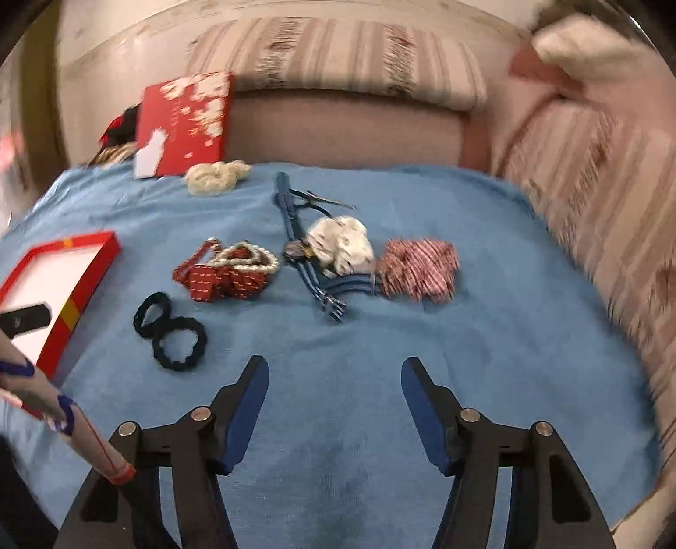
The surface at (x=540, y=276) lies at roughly thirty centimetres from the camera.
The actual distance between the surface at (x=395, y=363) and the surface at (x=337, y=150) is close to fifty-one centimetres.
The surface at (x=304, y=124) and the surface at (x=361, y=208) differ in depth, and the closer of them is the surface at (x=361, y=208).
From the lens, the surface at (x=529, y=426) is about fifteen centimetres away.
The surface at (x=337, y=150) sits fifty-seven centimetres from the camera.
